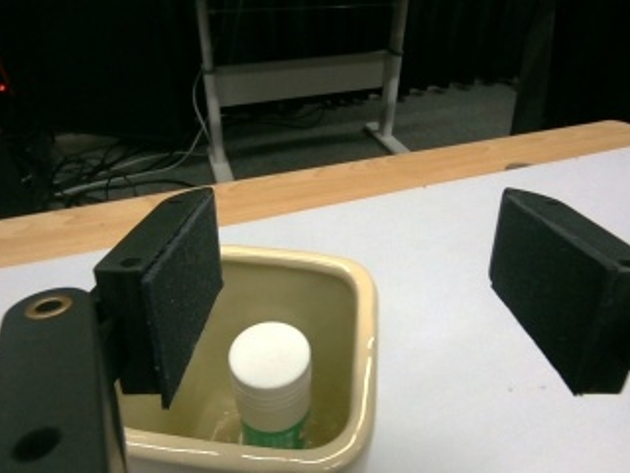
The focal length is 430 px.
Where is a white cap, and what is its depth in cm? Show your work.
Location: (270, 359)
Edges: (269, 322), (269, 430)
Size in the image = 430 - 322 = 108 px
Physical size ≈ 3.4 cm
Distance from the camera = focal length * physical size / size in the image = 430 * 3.4 / 108 = 13.5 cm
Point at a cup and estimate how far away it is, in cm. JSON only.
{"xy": [355, 296], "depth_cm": 15.5}
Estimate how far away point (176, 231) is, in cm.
8.7
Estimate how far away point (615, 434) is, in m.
0.226
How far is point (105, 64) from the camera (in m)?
1.588
